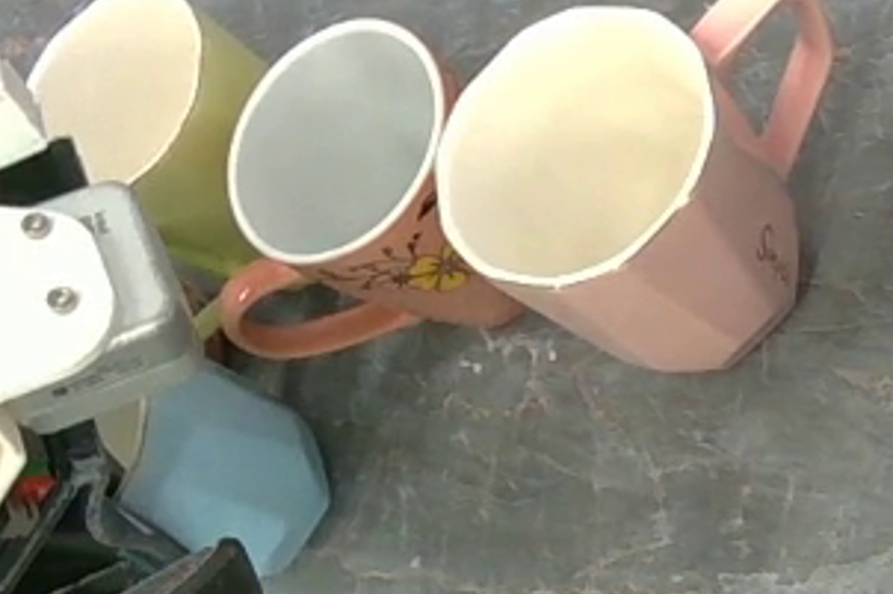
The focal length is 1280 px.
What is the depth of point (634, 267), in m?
0.329
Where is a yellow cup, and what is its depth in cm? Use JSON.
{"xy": [146, 75], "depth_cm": 43.1}
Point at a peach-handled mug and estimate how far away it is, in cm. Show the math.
Location: (347, 104)
Edges: (323, 32), (372, 338)
Size in the image = √((372 − 323)² + (338 − 32)²) = 310 px
True size ≈ 10.9 cm
Depth = focal length × true size / size in the image = 1280 × 10.9 / 310 = 45.0 cm
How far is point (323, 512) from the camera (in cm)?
46.9
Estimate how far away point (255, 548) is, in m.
0.444
